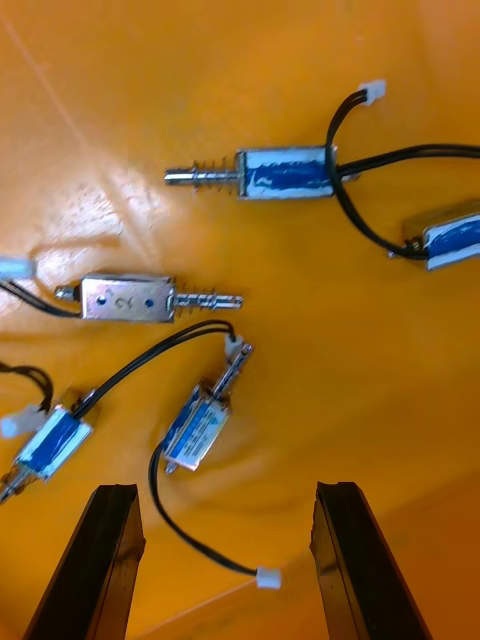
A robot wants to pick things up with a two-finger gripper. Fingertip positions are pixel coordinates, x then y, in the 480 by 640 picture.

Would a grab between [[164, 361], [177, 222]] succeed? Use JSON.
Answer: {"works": true}

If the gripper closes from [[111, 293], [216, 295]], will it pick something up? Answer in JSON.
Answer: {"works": false, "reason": "too_narrow"}

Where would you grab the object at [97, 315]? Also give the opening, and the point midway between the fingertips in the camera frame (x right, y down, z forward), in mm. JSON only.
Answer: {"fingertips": [[164, 342], [165, 241]], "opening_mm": 37, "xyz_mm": [-23, -6, 138]}

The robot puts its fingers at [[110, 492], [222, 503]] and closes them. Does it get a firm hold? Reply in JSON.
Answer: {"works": true}

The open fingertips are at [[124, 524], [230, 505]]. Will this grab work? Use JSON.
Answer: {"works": true}

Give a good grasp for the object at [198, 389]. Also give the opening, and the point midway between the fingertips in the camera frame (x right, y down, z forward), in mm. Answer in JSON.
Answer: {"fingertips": [[133, 416], [217, 471]], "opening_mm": 42, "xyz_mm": [-21, 53, 156]}

